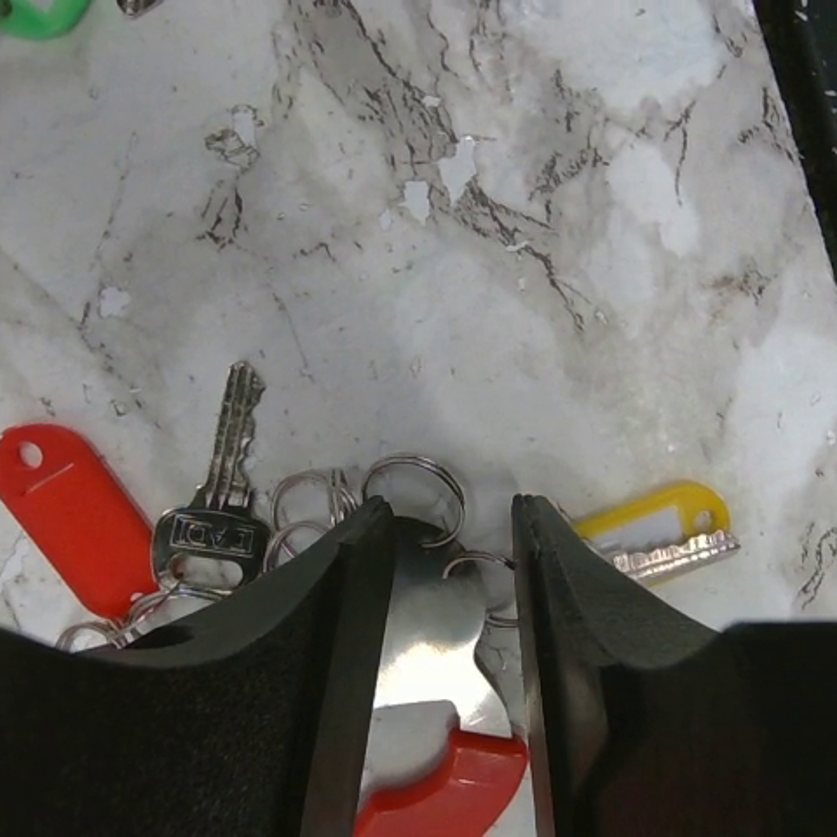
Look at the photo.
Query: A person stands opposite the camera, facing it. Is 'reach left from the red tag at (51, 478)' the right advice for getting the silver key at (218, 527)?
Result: yes
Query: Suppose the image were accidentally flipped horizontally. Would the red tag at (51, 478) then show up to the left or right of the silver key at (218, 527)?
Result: right
